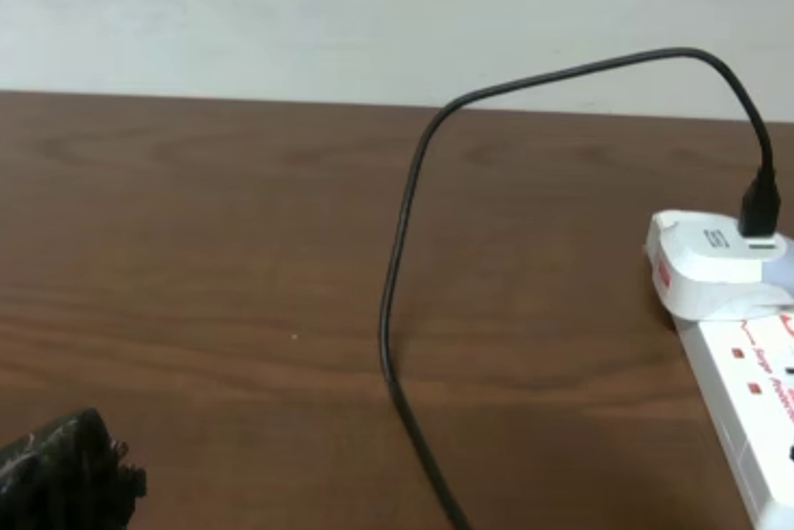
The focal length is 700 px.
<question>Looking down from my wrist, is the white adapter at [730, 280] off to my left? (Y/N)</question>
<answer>N.</answer>
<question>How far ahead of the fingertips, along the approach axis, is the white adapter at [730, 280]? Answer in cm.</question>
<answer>Roughly 21.3 centimetres.</answer>
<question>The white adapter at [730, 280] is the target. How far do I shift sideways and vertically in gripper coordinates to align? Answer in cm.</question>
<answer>Right 13.0 centimetres, down 9.2 centimetres.</answer>
